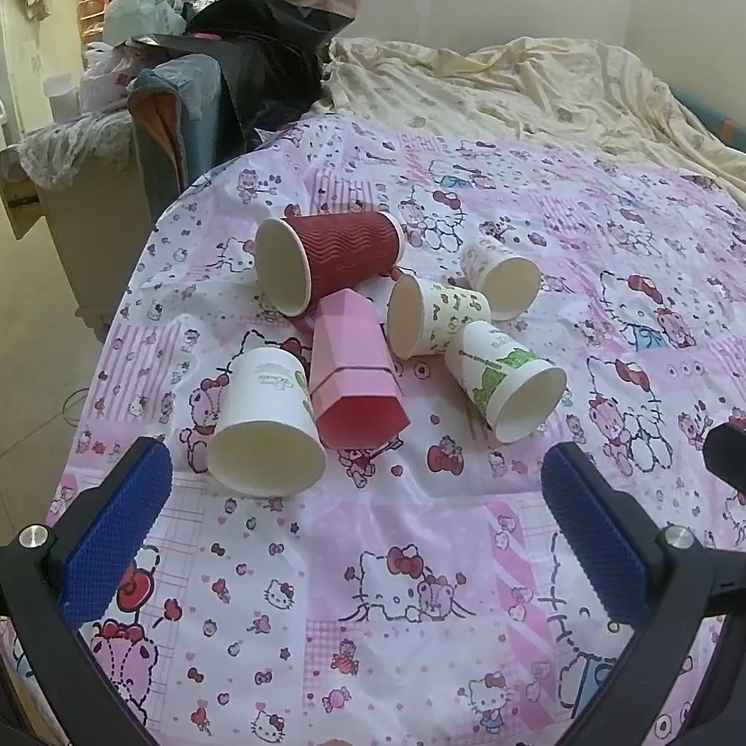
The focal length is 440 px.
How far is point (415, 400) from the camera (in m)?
0.339
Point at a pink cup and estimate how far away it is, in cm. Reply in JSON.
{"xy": [358, 402], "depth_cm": 27.7}
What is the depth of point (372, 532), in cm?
25.5
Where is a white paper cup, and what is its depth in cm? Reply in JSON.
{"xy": [515, 389], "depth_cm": 27.7}
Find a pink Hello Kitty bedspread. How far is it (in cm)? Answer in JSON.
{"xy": [413, 609], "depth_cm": 21.5}
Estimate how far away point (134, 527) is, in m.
0.084
